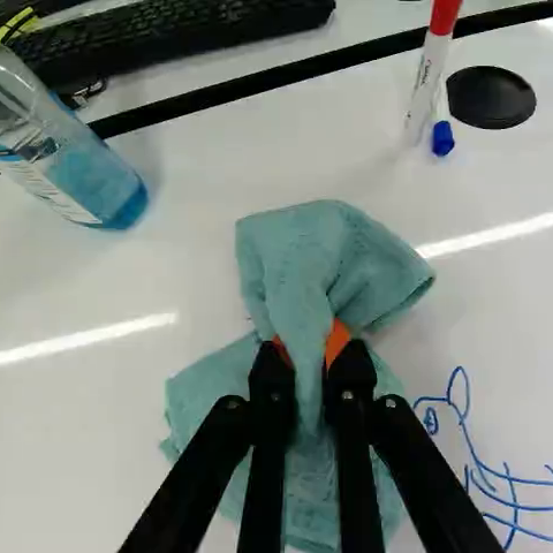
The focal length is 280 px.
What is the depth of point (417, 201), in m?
0.243
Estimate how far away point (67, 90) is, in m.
0.324
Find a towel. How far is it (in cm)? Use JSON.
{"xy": [317, 262], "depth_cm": 14.2}
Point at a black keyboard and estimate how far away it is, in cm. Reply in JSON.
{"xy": [115, 40], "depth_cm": 30.9}
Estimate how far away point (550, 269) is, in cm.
21.1
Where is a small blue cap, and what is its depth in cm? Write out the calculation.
Position in the image: (442, 138)
Edge pixels: (443, 121), (443, 156)
Span in pixels = 156 - 121 = 35 px
Actual span: about 3.0 cm
Distance = focal length * actual span / span in pixels = 280 * 3.0 / 35 = 24.0 cm
